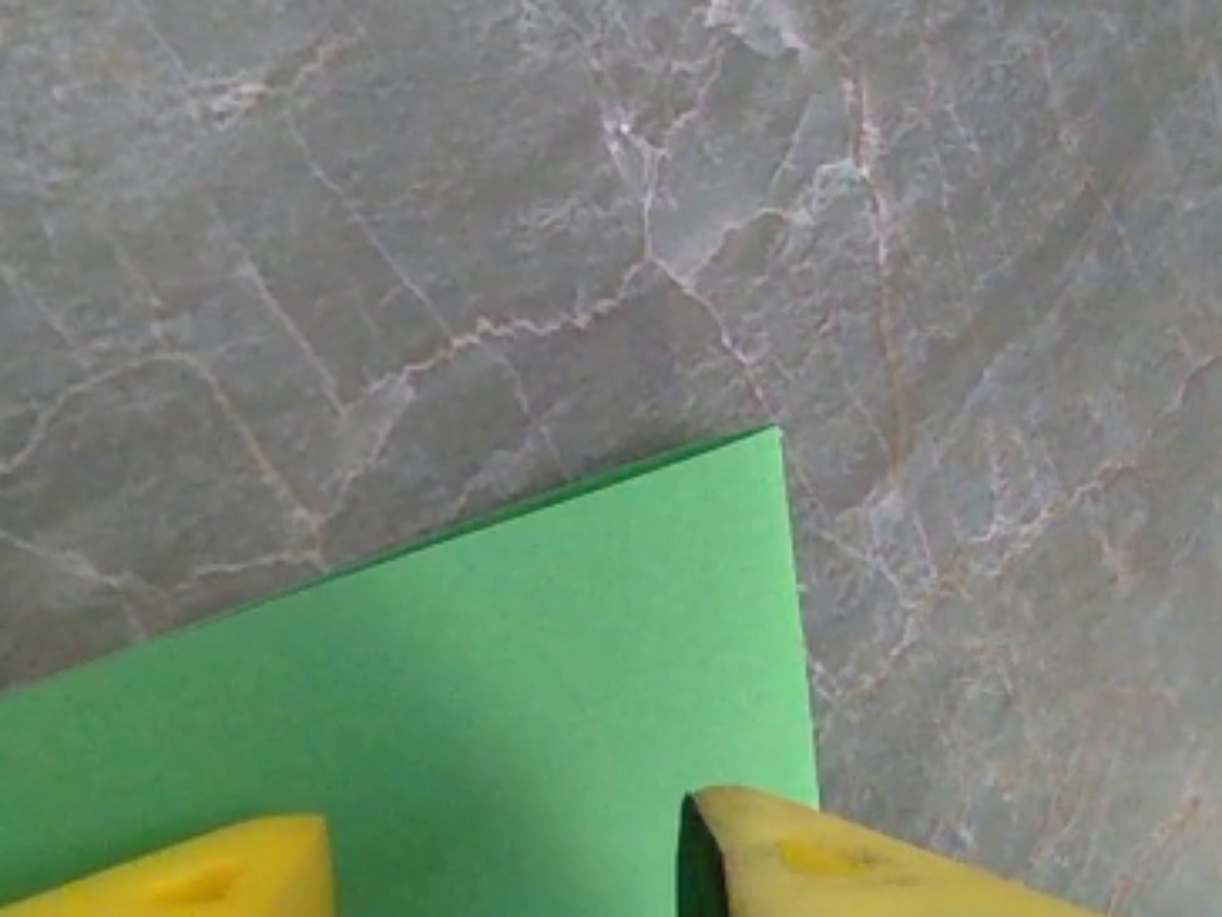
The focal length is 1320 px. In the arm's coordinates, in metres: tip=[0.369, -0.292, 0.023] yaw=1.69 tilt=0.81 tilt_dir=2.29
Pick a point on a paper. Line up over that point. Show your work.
Paper: pixel (448, 710)
Spot straight below the gripper: (436, 826)
Error right in the picture ≈ 0.002 m
Error up in the picture ≈ 0.009 m
Picture right, in the arm's axes = (cos(yaw), sin(yaw)) = (cos(1.69), sin(1.69)) = (-0.119, 0.993)
Picture up, in the arm's axes = (-sin(yaw), cos(yaw)) = (-0.993, -0.119)
Move = error right × picture right + error up × picture up = 0.002 × (-0.119, 0.993) + 0.009 × (-0.993, -0.119) = (-0.009, 0.001) m
Target = tip + move = (0.369, -0.292) + (-0.009, 0.001) = (0.360, -0.291) m
Distance to move = √((-0.009)² + 0.001²) = 0.009 m
Lined up to begin with (within 0.02 m)? 0.009 < 0.02, so yes
